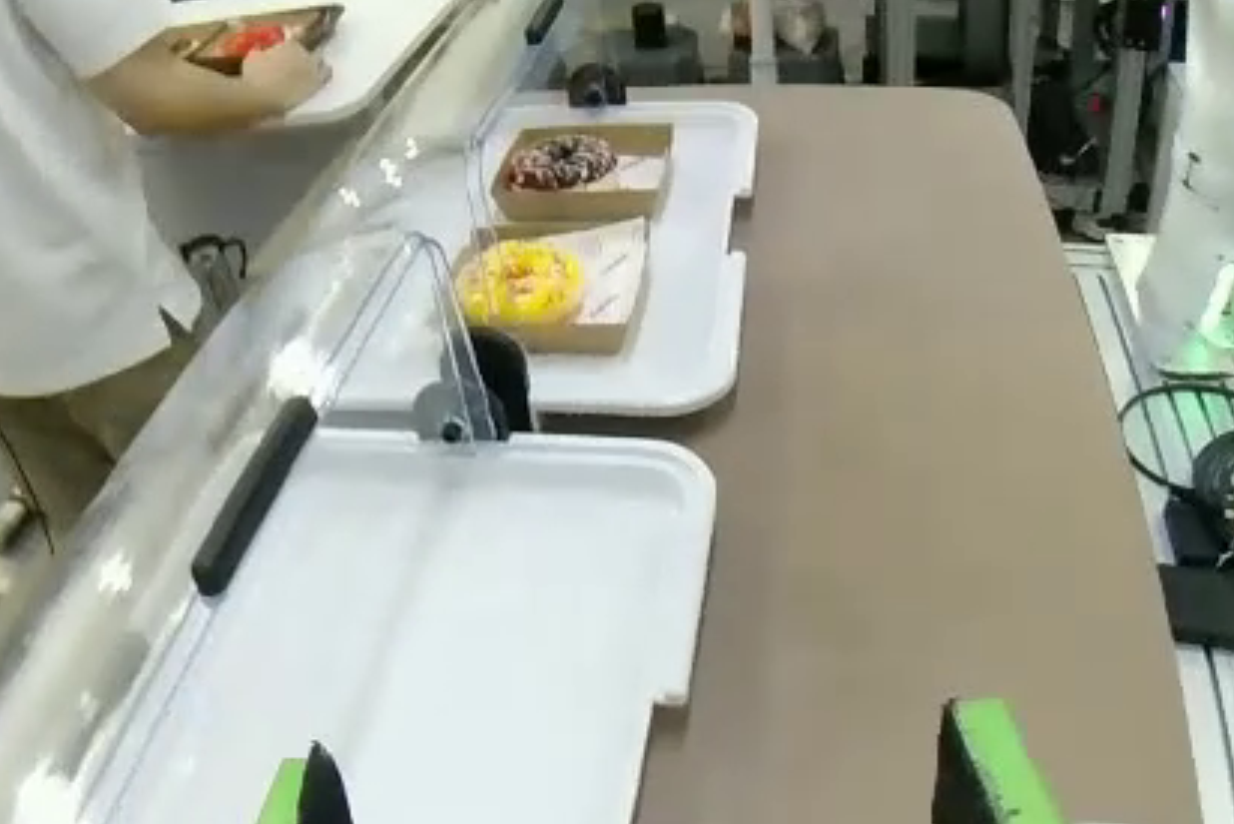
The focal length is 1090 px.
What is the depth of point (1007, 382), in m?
0.67
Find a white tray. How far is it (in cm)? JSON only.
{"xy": [465, 618], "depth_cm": 56.9}
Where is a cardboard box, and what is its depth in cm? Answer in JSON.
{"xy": [639, 139], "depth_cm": 95.8}
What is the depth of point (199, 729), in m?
0.53
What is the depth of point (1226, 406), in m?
0.82
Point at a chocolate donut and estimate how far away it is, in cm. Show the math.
Position in the image: (570, 160)
Opposite edges: (510, 163), (615, 163)
Apparent size = 615 - 510 = 105 px
True size ≈ 9.0 cm
Distance = focal length · true size / apparent size = 1090 · 9.0 / 105 = 93.4 cm
